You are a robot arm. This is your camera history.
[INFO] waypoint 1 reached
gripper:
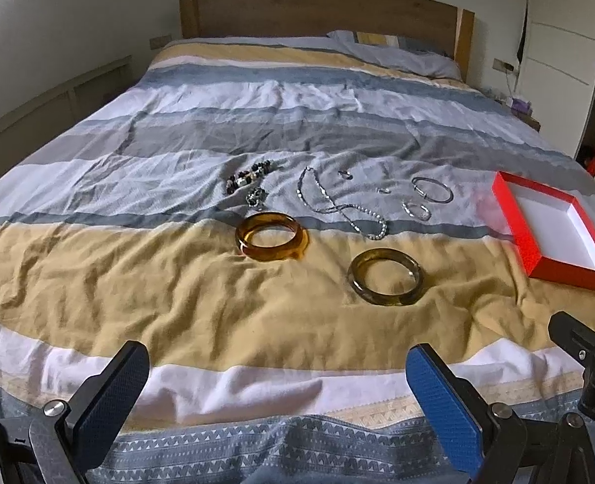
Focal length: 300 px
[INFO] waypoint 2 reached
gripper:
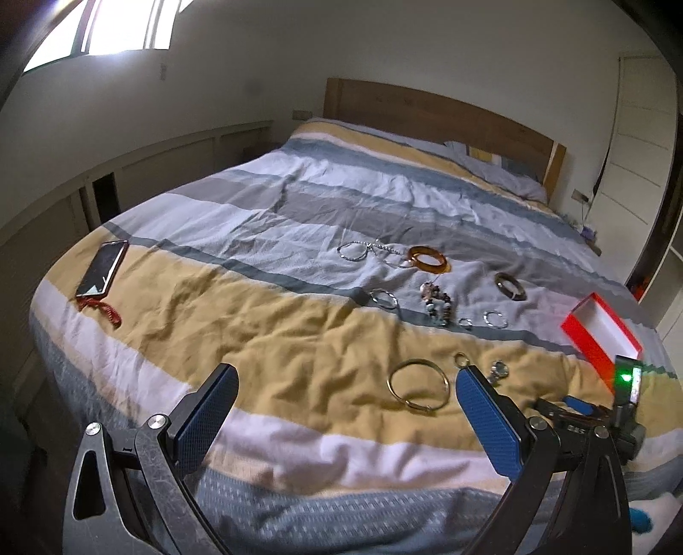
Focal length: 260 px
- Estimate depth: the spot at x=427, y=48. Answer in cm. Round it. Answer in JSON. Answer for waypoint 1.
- {"result_cm": 144}
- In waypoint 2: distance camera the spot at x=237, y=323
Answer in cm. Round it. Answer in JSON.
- {"result_cm": 29}
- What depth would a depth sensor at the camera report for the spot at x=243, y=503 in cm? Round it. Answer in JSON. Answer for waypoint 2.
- {"result_cm": 15}
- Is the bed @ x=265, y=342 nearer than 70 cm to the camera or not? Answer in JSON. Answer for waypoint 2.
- {"result": true}
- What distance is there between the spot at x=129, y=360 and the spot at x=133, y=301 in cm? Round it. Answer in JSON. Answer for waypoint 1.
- {"result_cm": 21}
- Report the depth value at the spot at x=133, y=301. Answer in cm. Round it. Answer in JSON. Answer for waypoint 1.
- {"result_cm": 27}
